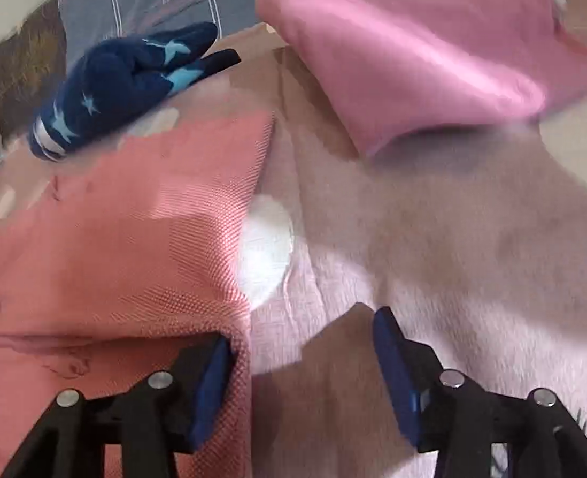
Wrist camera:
the folded pink garment at (430, 54) distance from lens - 14.4 cm.
dist the spot at pixel (232, 423) to the spot at pixel (391, 151) - 13.6 cm.
